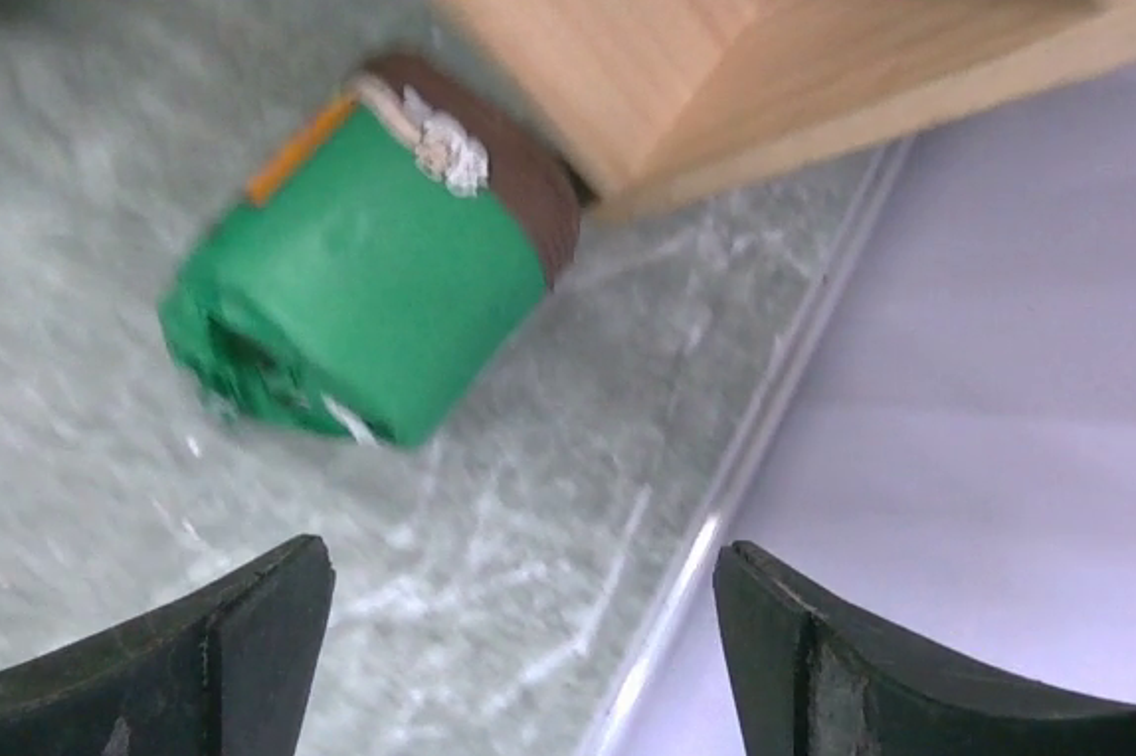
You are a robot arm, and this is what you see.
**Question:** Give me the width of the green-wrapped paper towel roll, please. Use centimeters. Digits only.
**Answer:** 10.2

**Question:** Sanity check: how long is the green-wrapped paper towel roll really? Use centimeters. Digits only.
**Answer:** 15.9

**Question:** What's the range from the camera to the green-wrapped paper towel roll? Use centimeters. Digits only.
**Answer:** 26.9

